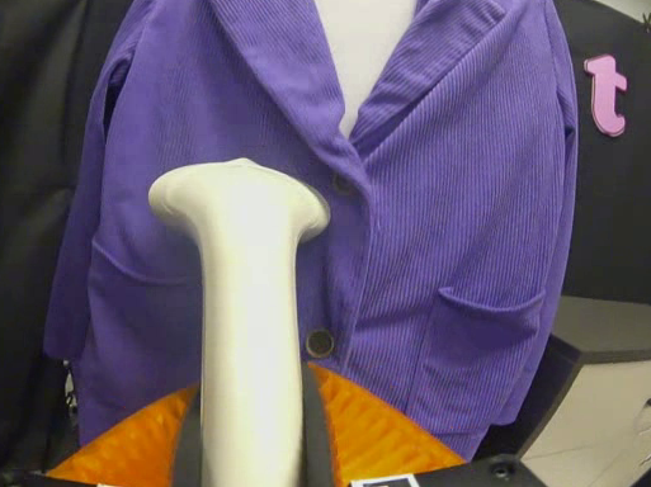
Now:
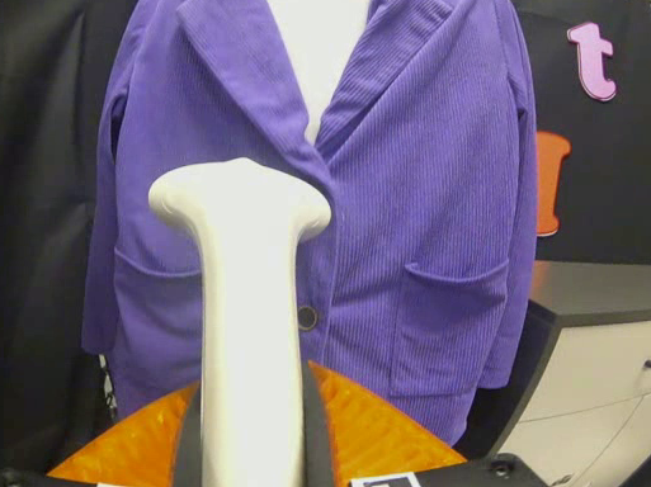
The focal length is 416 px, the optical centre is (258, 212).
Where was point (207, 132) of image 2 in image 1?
[222, 111]
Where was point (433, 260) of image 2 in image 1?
[468, 285]
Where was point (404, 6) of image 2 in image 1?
[456, 2]
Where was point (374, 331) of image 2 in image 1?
[397, 362]
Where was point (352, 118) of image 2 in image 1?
[395, 113]
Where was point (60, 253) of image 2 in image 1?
[31, 241]
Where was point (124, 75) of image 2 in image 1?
[130, 40]
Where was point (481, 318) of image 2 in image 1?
[510, 352]
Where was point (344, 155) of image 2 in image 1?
[383, 154]
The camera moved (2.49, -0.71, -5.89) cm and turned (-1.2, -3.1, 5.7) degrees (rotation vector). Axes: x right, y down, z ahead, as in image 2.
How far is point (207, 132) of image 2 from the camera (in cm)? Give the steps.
In image 1: (222, 111)
Lens distortion: too large to triangulate
Depth by eye ≈ 33.9 cm
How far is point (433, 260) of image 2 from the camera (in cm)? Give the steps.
In image 1: (468, 285)
Lens distortion: too large to triangulate
Depth by eye ≈ 31.7 cm
